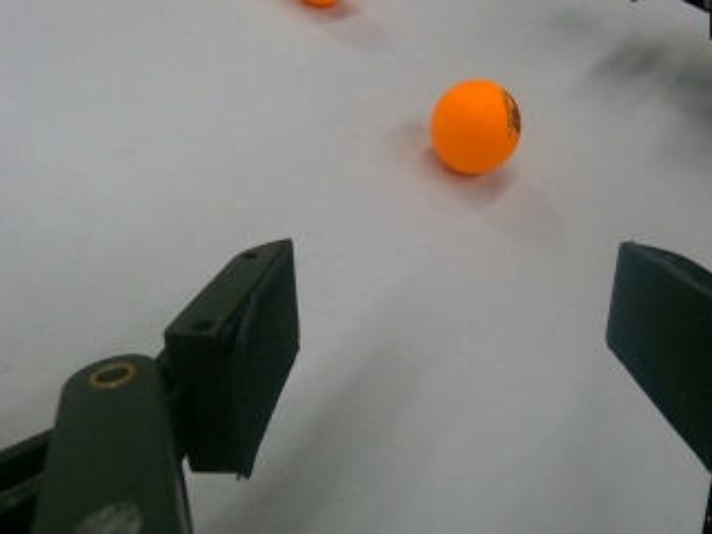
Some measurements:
Not the length, the width: how wide is the orange ball near (475,116)?
(A) 2.3 cm
(B) 3.7 cm
B
Report the depth value at the orange ball near (475,116).
(A) 2.3 cm
(B) 4.7 cm
(C) 9.7 cm
(D) 19.9 cm
D
